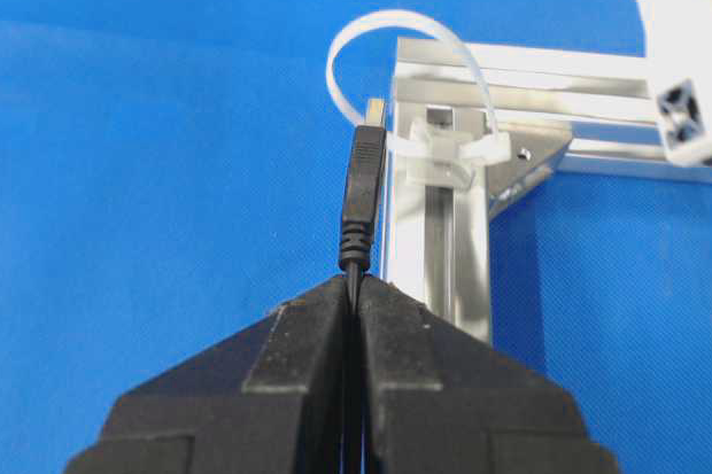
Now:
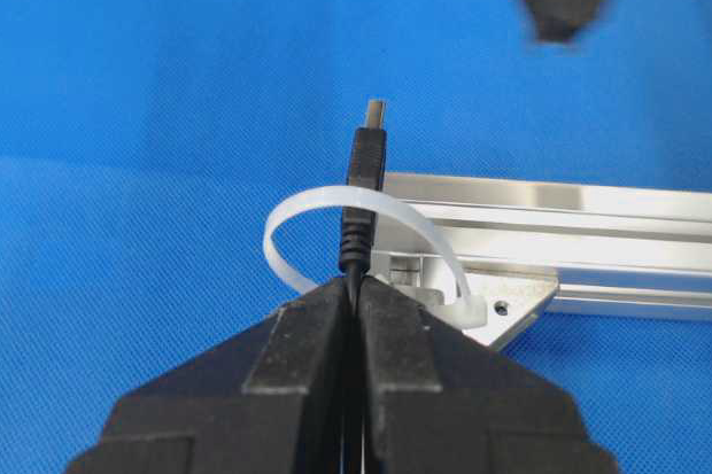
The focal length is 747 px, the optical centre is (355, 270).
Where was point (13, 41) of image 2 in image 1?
out of view
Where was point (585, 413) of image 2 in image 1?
[593, 256]
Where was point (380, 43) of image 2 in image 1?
out of view
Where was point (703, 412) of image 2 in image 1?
[698, 257]
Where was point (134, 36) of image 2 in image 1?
out of view
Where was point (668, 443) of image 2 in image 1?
[667, 281]
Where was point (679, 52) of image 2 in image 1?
out of view
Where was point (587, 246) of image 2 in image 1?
[598, 104]
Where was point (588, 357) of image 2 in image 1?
[597, 210]
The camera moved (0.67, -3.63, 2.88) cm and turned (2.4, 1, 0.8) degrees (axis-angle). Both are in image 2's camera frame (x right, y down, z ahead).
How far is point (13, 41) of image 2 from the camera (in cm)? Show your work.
Match in image 1: out of view, so can't triangulate
Depth ~ 28.2 cm
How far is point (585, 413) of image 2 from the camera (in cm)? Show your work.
Match in image 1: (593, 256)
Lens distortion: small
With the camera's turn undone = (593, 256) rotated by (-2.4, -1, -0.8) degrees = (579, 284)
Parallax in y = 284 - 413 = -129 px
Pixels from centre = 284 - 270 = 14 px
Depth = (focal length * move down - pixels from centre * move ahead) / parallax = (747 * (-3.63) - 14 * 2.88) / (-129) = (-2711.61 - 40.32) / (-129) = -2751.93 / (-129) = 21.3 cm
